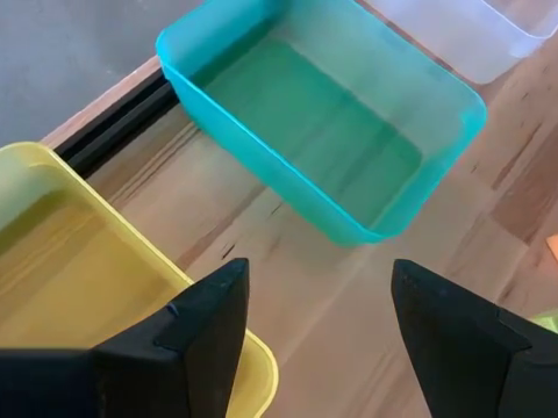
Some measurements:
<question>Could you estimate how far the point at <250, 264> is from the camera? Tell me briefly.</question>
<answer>Somewhere near 26 cm.</answer>
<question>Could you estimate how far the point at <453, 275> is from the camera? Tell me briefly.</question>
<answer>Somewhere near 27 cm.</answer>
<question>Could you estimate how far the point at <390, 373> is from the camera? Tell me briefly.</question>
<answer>Somewhere near 24 cm.</answer>
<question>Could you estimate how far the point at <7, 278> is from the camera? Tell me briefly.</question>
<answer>Somewhere near 24 cm.</answer>
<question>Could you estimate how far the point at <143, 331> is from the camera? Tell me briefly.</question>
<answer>Somewhere near 6 cm.</answer>
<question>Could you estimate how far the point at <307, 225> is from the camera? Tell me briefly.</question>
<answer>Somewhere near 27 cm.</answer>
